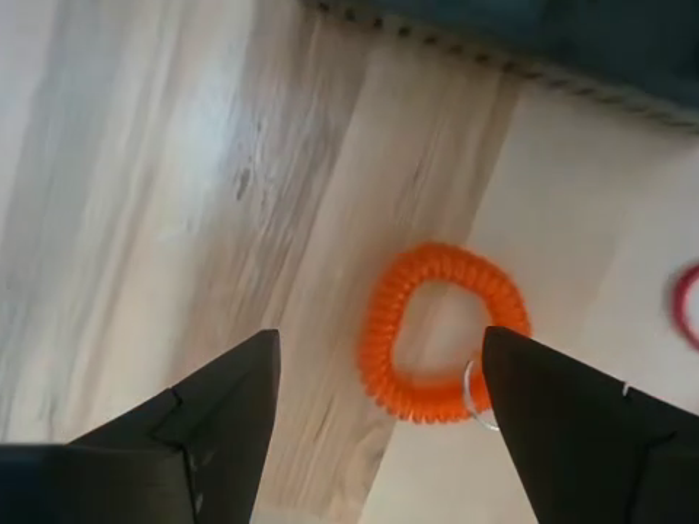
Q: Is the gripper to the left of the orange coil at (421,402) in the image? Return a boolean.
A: true
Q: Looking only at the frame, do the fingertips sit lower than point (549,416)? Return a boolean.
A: false
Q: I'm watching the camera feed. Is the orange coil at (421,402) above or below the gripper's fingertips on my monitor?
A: below
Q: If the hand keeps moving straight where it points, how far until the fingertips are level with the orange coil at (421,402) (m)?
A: approximately 0.023 m
